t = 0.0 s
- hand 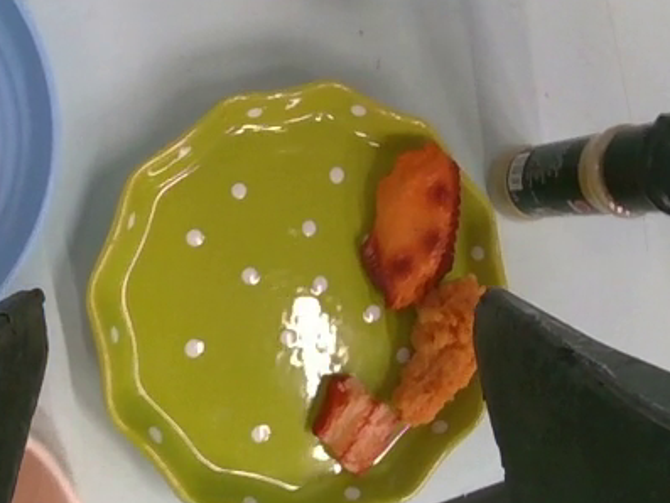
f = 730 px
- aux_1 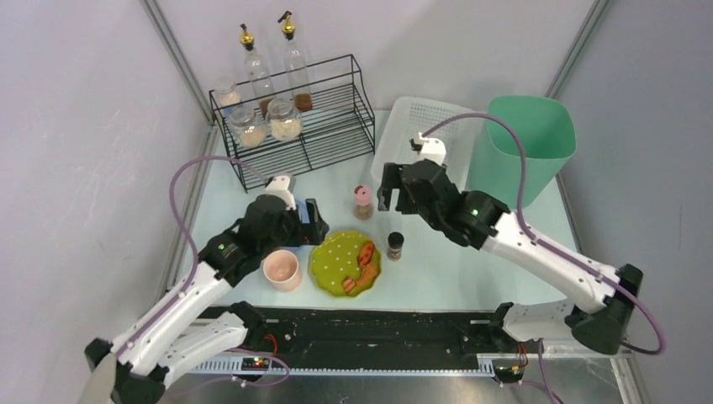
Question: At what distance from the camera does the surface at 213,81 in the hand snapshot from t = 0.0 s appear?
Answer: Around 12.7 inches.

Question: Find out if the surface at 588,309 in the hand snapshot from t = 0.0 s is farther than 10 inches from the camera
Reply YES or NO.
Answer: YES

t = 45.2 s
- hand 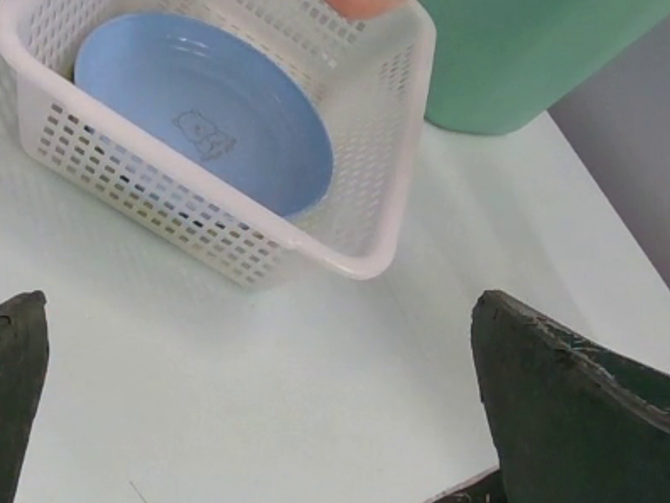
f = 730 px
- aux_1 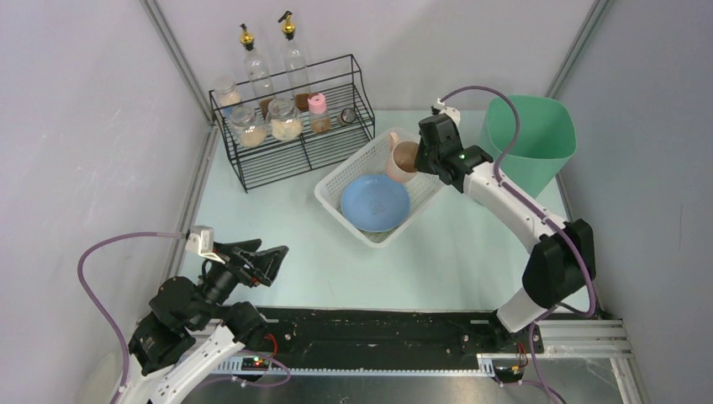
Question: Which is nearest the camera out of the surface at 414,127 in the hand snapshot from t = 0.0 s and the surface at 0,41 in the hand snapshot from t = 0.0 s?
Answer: The nearer one is the surface at 0,41 in the hand snapshot from t = 0.0 s.

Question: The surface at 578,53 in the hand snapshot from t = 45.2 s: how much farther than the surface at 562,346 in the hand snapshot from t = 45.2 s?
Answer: Depth difference is 22.8 inches.

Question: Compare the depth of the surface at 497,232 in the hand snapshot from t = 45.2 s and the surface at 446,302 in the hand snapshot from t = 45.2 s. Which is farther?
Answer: The surface at 497,232 in the hand snapshot from t = 45.2 s is farther.

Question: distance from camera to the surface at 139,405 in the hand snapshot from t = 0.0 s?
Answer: The surface at 139,405 in the hand snapshot from t = 0.0 s sits about 11.6 inches away.

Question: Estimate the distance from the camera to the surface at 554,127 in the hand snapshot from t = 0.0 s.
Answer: About 15.8 inches from the camera.

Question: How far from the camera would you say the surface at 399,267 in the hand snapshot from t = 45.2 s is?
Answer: Around 24.0 inches.

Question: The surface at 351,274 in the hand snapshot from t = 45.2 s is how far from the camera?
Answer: It's about 16.3 inches away.

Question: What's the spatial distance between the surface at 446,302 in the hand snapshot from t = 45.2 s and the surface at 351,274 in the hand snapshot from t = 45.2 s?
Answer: Roughly 9.0 inches in a straight line.

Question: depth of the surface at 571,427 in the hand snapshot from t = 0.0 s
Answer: About 4.2 inches.

